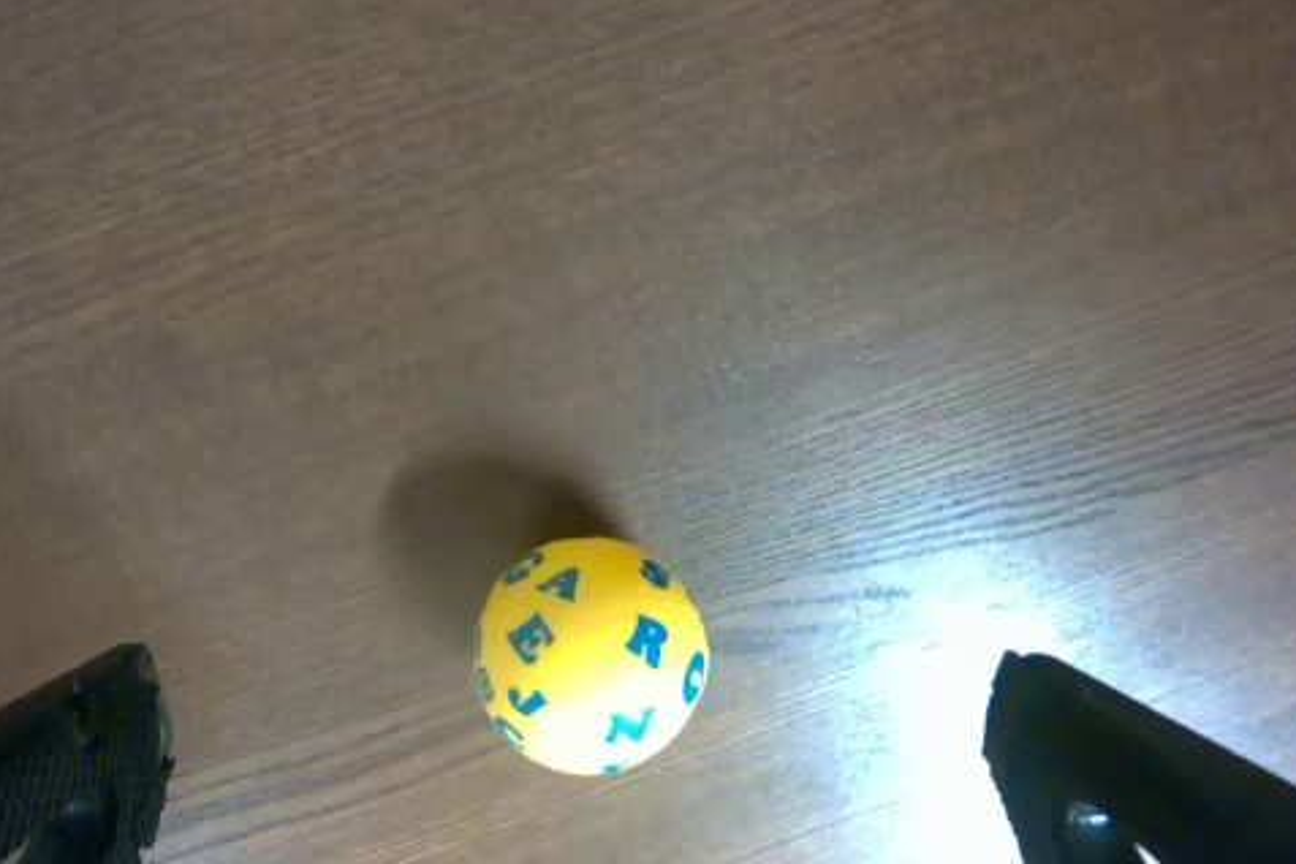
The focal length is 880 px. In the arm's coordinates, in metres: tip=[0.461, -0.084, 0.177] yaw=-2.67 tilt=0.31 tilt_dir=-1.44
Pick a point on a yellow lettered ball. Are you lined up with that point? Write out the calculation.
Yellow lettered ball: pixel (590, 648)
Where the gripper would land: (525, 405)
Error right in the picture ≈ 0.014 m
Error up in the picture ≈ -0.053 m
Picture right, in the arm's axes = (cos(yaw), sin(yaw)) = (cos(-2.67), sin(-2.67)) = (-0.891, -0.454)
Picture up, in the arm's axes = (-sin(yaw), cos(yaw)) = (0.454, -0.891)
Move = error right * picture right + error up * picture up = 0.014 * (-0.891, -0.454) + (-0.053) * (0.454, -0.891) = (-0.037, 0.041) m
Goal = tip + move = (0.461, -0.084) + (-0.037, 0.041) = (0.424, -0.043) m
Length of the move = sqrt((-0.037)^2 + 0.041^2) = 0.055 m
Lined up (within 0.02 m)? 0.055 >= 0.02, so no
